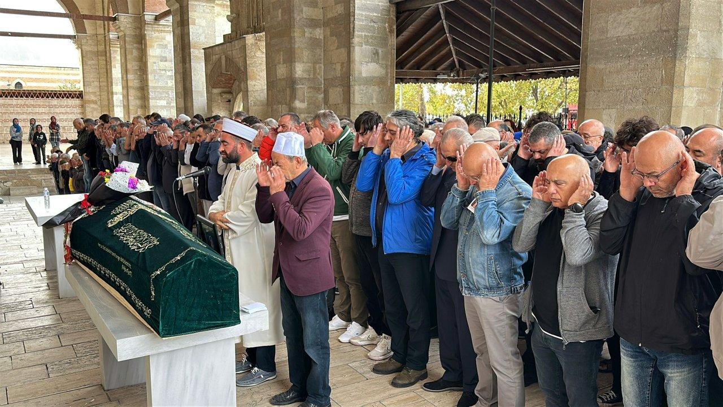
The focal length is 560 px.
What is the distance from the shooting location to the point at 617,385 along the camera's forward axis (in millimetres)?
3498

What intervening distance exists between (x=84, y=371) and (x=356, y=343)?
2.07 metres

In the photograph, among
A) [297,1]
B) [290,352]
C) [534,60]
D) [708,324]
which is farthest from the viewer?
[534,60]

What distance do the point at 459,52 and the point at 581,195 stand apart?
12.5m

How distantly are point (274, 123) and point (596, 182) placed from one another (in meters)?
3.54

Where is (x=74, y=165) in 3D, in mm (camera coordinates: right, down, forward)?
(-5709, -759, 11141)

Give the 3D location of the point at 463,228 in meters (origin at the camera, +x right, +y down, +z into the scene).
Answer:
(0.58, 0.14, 3.20)

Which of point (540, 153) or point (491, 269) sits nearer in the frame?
point (491, 269)

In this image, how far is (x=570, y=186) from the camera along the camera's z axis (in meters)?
2.60

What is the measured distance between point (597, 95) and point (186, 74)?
1202cm

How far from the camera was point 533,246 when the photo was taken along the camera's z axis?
2.88 m

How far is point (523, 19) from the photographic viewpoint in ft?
37.4

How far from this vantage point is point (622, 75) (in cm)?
580

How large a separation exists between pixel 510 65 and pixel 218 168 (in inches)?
403

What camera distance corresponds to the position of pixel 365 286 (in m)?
4.70

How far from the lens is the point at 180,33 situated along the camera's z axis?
15.3 meters

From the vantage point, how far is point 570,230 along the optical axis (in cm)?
256

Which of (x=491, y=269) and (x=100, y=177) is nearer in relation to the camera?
(x=491, y=269)

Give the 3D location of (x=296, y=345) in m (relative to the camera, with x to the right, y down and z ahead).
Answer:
(-0.41, 0.91, 3.59)

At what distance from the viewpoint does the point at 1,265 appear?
7.20 meters

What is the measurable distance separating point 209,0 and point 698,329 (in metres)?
14.9

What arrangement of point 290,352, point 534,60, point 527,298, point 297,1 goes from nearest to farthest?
point 527,298 → point 290,352 → point 297,1 → point 534,60

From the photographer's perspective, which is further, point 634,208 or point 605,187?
point 605,187
